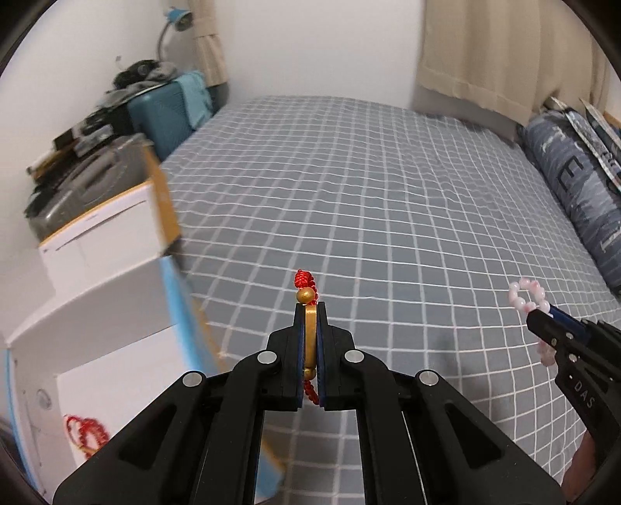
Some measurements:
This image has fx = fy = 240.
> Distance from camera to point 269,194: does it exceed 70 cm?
No
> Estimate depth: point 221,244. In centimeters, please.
Approximately 39 cm
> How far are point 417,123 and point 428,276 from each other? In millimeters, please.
Approximately 736 mm
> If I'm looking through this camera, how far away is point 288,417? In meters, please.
Approximately 0.21 m
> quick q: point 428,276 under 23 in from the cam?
Yes
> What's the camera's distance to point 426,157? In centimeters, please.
Approximately 64 cm
